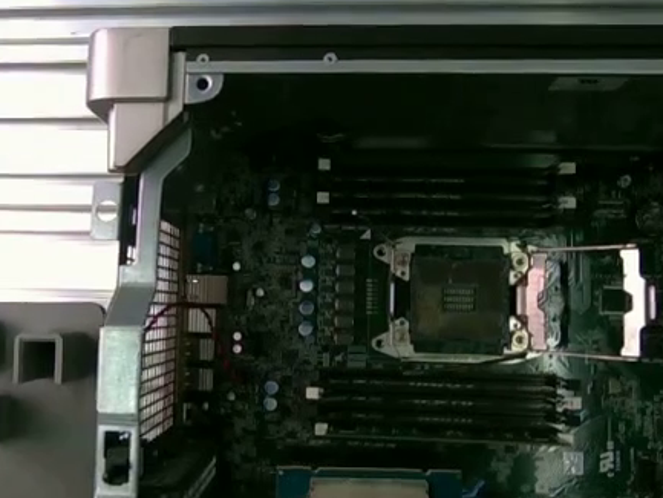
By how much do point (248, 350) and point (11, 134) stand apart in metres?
0.223

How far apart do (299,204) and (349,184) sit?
0.107 ft

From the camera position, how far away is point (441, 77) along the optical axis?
0.235 meters

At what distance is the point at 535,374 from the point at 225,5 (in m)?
0.306

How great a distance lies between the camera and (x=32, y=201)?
394 millimetres

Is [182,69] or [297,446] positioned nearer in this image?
[182,69]

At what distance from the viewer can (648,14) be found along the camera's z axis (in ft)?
1.348

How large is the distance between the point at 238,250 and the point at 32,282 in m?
0.146

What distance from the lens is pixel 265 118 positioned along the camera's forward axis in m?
0.308

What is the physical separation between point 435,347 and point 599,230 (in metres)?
0.118

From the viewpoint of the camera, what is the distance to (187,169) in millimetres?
263

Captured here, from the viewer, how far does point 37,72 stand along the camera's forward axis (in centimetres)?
40.2

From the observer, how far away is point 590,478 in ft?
1.179

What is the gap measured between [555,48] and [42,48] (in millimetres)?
336

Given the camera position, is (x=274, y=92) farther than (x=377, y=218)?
No

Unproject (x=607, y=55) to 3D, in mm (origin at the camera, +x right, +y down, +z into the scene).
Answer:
(101, -71, 232)

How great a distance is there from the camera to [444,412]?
35.7 cm

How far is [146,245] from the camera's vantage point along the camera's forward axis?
0.781 feet

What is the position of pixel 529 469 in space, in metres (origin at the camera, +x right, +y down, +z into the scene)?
(0.114, 0.128, 0.359)

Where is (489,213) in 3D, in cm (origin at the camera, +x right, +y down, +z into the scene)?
(9.3, -2.1, 37.1)

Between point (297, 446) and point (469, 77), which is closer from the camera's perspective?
point (469, 77)
